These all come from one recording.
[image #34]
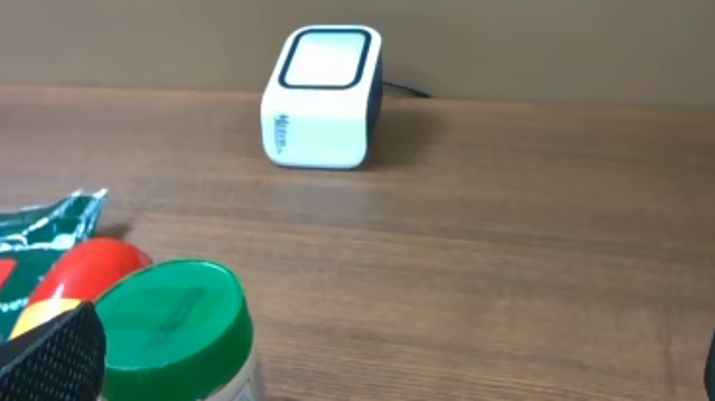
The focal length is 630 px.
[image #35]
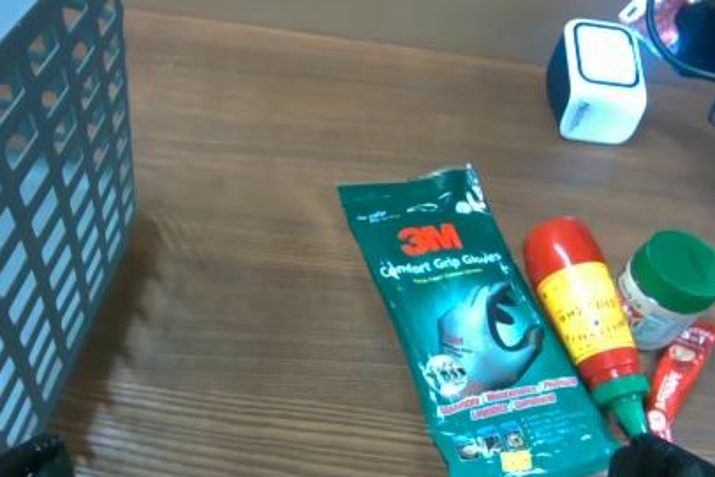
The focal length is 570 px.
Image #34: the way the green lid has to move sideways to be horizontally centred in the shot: right.
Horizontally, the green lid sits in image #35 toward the right.
